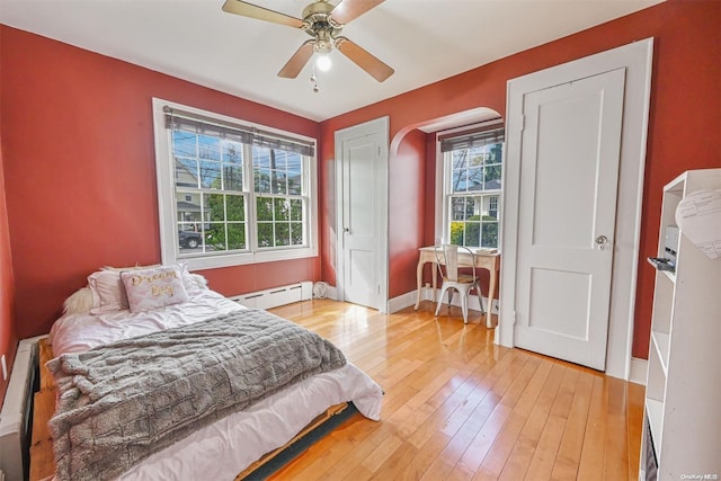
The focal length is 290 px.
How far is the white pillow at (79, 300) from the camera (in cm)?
220.7
